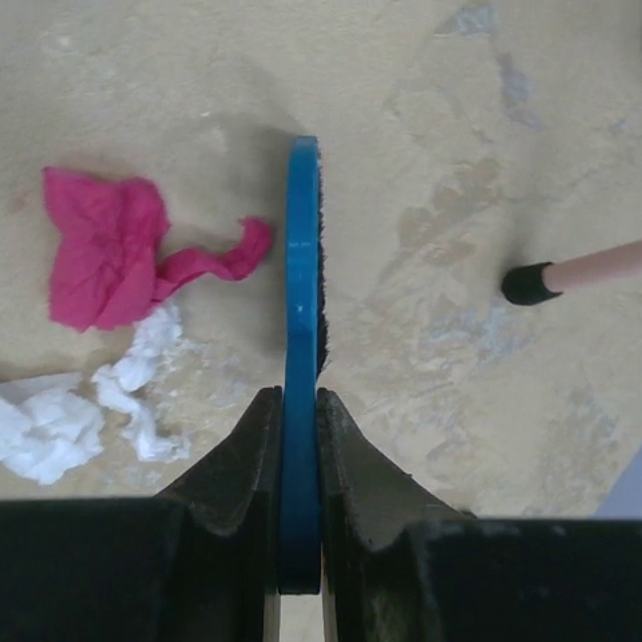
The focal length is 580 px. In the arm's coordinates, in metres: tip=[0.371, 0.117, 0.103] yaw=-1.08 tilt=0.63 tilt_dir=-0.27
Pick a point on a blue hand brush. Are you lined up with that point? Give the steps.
Blue hand brush: at (302, 266)
Spot straight below the gripper: (192, 319)
Gap right in the picture ≈ 0.008 m
Gap up in the picture ≈ 0.039 m
Picture right, in the arm's axes = (cos(yaw), sin(yaw)) = (cos(-1.08), sin(-1.08)) = (0.471, -0.882)
Picture up, in the arm's axes = (-sin(yaw), cos(yaw)) = (0.882, 0.471)
Move = gap right × picture right + gap up × picture up = 0.008 × (0.471, -0.882) + 0.039 × (0.882, 0.471) = (0.038, 0.011) m
New position = tip + move = (0.371, 0.117) + (0.038, 0.011) = (0.409, 0.128) m
Distance to move = √(0.038² + 0.011²) = 0.040 m
Lined up (within 0.02 m)? 0.040 ≥ 0.02, so no
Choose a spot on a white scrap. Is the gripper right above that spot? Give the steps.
White scrap: at (28, 415)
Spot straight below the gripper: (192, 319)
Gap right in the picture ≈ -0.063 m
Gap up in the picture ≈ -0.022 m
Picture right, in the arm's axes = (cos(yaw), sin(yaw)) = (cos(-1.08), sin(-1.08)) = (0.471, -0.882)
Picture up, in the arm's axes = (-sin(yaw), cos(yaw)) = (0.882, 0.471)
Move = gap right × picture right + gap up × picture up = -0.063 × (0.471, -0.882) + (-0.022) × (0.882, 0.471) = (-0.049, 0.045) m
New position = tip + move = (0.371, 0.117) + (-0.049, 0.045) = (0.322, 0.162) m
Distance to move = √((-0.049)² + 0.045²) = 0.067 m
Lined up (within 0.02 m)? 0.067 ≥ 0.02, so no
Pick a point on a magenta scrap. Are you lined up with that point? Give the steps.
Magenta scrap: at (107, 254)
Spot straight below the gripper: (192, 319)
Gap right in the picture ≈ -0.031 m
Gap up in the picture ≈ 0.033 m
Picture right, in the arm's axes = (cos(yaw), sin(yaw)) = (cos(-1.08), sin(-1.08)) = (0.471, -0.882)
Picture up, in the arm's axes = (-sin(yaw), cos(yaw)) = (0.882, 0.471)
Move = gap right × picture right + gap up × picture up = -0.031 × (0.471, -0.882) + 0.033 × (0.882, 0.471) = (0.015, 0.043) m
New position = tip + move = (0.371, 0.117) + (0.015, 0.043) = (0.386, 0.160) m
Distance to move = √(0.015² + 0.043²) = 0.046 m
Lined up (within 0.02 m)? 0.046 ≥ 0.02, so no
